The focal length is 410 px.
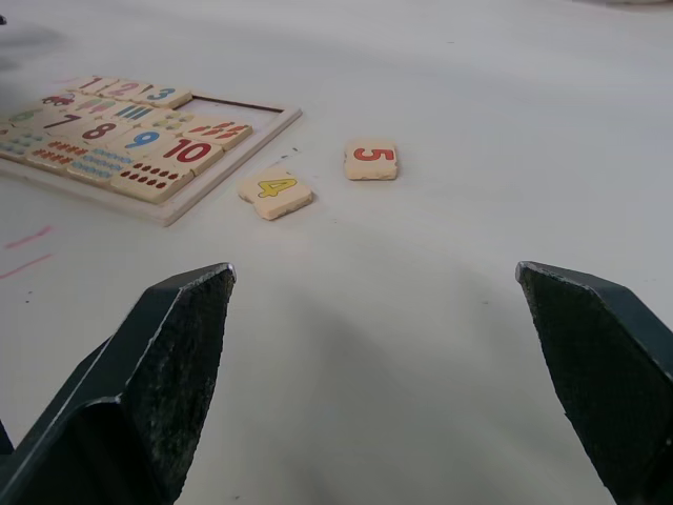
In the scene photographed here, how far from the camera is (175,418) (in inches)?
2.66

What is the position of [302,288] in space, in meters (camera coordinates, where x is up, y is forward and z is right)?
(-0.017, 0.159, -0.011)

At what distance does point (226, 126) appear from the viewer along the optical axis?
25.5 cm

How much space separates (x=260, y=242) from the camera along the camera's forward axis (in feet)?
0.59

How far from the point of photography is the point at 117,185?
0.21m

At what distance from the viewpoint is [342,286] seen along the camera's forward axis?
0.16 meters

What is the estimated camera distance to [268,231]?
0.609ft

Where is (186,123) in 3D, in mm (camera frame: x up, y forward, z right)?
(78, 262, -93)

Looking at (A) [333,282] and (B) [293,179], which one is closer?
(A) [333,282]

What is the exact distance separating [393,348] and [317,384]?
0.093 feet

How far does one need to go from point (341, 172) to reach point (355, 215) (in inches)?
1.49

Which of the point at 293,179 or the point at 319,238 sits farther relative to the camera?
the point at 293,179

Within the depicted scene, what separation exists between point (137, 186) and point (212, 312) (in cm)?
15.0

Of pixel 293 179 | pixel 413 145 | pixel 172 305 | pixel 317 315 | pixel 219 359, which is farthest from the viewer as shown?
pixel 413 145

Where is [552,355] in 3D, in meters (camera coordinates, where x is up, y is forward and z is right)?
(-0.024, 0.087, 0.048)

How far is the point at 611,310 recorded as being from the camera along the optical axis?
0.07 meters

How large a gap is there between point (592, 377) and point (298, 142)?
203mm

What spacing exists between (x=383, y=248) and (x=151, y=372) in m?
0.12

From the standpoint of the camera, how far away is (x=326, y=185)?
8.25 inches

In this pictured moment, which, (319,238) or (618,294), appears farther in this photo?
(319,238)

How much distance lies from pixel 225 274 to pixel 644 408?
0.08 m

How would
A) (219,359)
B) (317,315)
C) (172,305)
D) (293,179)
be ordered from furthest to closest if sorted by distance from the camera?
(293,179) > (317,315) > (219,359) > (172,305)

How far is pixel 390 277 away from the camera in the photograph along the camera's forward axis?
0.16 metres
